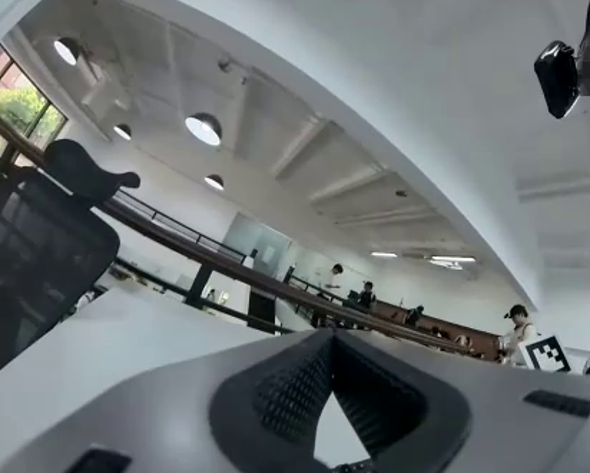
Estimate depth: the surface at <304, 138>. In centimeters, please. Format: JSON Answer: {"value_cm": 405.5}
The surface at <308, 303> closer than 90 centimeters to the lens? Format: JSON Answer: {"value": false}
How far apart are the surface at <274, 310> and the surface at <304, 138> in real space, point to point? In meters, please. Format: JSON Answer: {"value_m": 4.713}
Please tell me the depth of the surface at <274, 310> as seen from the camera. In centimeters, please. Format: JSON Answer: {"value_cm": 624.7}
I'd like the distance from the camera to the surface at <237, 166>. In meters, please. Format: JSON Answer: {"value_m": 6.089}
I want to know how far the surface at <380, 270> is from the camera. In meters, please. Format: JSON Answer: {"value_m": 6.853}
